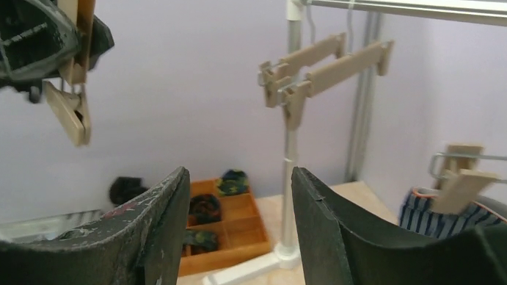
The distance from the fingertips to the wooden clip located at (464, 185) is 15 centimetres.
